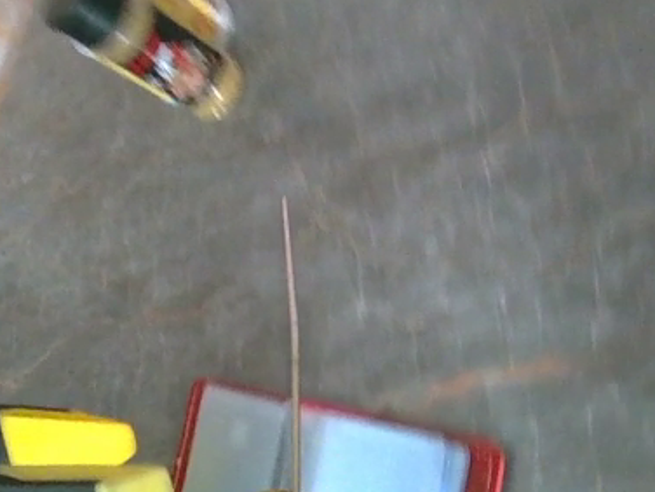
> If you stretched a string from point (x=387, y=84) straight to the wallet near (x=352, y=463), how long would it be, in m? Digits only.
0.170
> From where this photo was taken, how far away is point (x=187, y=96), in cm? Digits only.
38.2
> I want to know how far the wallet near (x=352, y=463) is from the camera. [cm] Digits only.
25.3
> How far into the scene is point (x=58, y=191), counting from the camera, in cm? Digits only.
50.3
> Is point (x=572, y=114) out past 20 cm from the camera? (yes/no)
yes
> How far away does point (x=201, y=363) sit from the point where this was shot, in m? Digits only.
0.340
